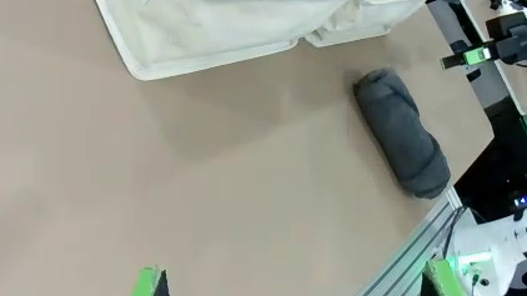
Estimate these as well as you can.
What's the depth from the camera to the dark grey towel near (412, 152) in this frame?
64.7 centimetres.
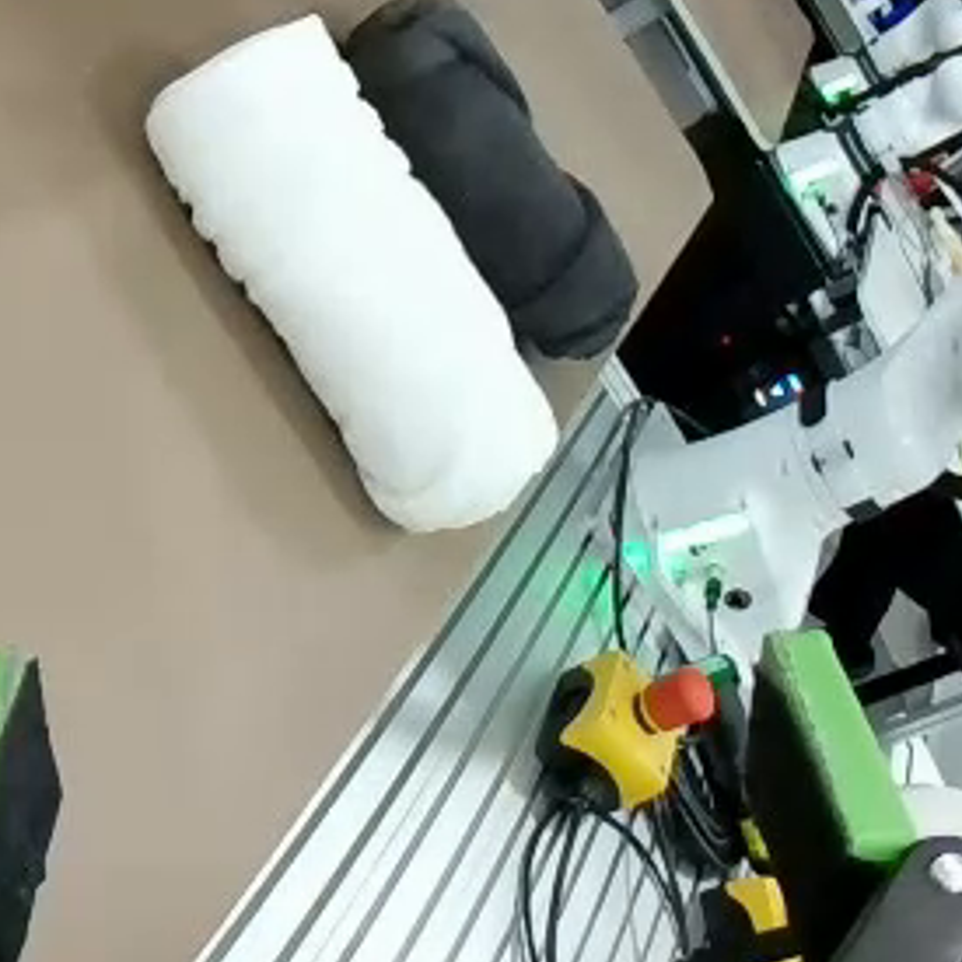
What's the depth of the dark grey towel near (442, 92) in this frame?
62.8 centimetres.
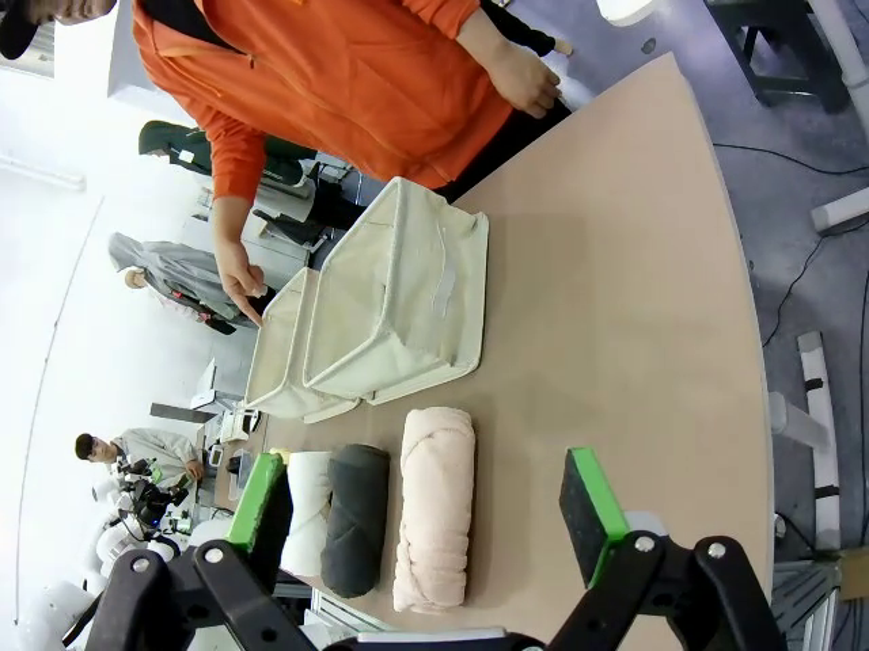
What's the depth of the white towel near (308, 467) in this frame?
78.2 centimetres.
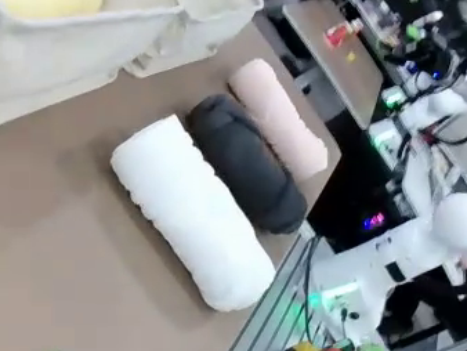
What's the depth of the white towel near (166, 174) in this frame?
48.9 centimetres.
